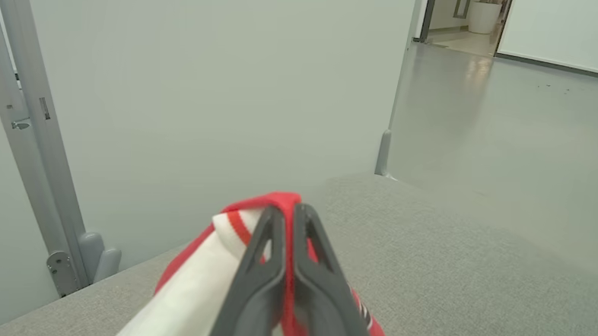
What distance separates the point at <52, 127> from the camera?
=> The camera is 56.2 centimeters from the point at <52, 127>.
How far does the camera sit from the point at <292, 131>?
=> Looks like 96.7 centimeters.
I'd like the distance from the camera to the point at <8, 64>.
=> 49.1 centimeters or so.
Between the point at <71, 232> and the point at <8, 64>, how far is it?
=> Looks like 30.2 centimeters.
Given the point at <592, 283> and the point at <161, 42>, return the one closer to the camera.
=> The point at <592, 283> is closer to the camera.
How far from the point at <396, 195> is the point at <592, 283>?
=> Just about 29.7 centimeters.
